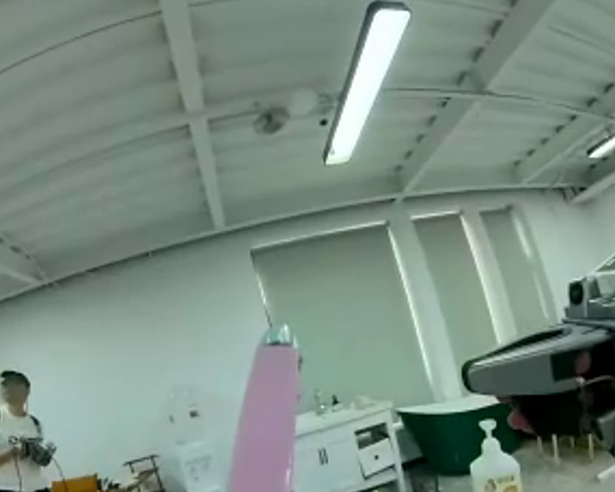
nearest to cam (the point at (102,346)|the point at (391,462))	The point at (391,462).
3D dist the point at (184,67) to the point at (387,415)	2.66 m.
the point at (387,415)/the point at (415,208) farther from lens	The point at (415,208).
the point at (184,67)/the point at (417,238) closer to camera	The point at (184,67).
